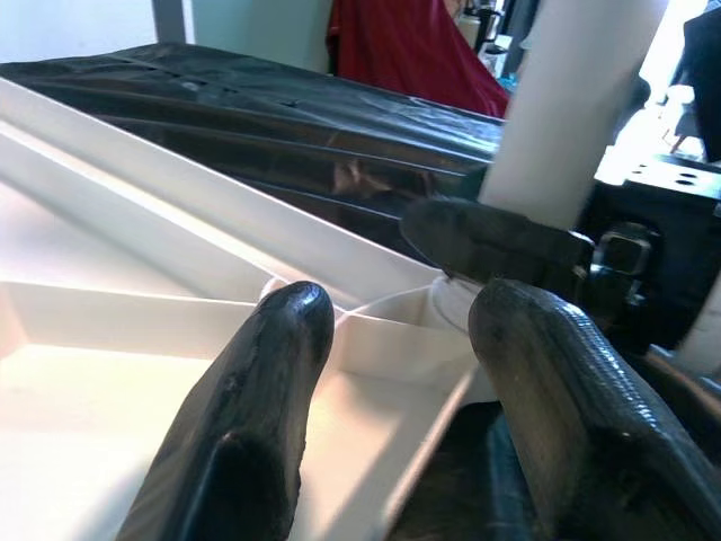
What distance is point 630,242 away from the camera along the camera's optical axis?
0.460 feet

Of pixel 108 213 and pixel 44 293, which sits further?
pixel 108 213

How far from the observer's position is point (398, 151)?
16.18 inches

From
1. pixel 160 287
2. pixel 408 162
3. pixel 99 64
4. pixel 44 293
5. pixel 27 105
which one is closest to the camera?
pixel 44 293

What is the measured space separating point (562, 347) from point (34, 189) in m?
0.298

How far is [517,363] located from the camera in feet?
0.255

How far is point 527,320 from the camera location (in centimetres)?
7.5

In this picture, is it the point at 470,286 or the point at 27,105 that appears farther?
the point at 27,105

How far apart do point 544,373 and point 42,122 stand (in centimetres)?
34.9

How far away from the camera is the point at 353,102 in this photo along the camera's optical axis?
20.83 inches

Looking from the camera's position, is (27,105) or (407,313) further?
(27,105)

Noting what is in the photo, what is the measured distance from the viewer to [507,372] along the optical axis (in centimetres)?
8.2

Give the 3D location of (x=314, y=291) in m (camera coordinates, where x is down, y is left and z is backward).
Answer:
(0.006, 0.012, -0.098)

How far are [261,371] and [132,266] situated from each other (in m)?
0.179

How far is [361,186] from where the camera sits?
1.131 ft

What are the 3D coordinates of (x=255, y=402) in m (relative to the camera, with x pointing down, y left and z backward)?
(0.019, 0.016, -0.061)

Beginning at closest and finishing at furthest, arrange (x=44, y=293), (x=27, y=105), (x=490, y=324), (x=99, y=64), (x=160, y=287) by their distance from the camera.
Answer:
1. (x=490, y=324)
2. (x=44, y=293)
3. (x=160, y=287)
4. (x=27, y=105)
5. (x=99, y=64)

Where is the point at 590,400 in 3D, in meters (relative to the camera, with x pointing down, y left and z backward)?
(0.019, -0.030, -0.060)

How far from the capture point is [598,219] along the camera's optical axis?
15.0 centimetres

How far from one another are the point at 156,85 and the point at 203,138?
0.154 m

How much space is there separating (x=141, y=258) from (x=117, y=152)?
0.293 ft

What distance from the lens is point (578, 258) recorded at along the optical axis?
0.443ft

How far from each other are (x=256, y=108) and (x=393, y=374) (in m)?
0.367
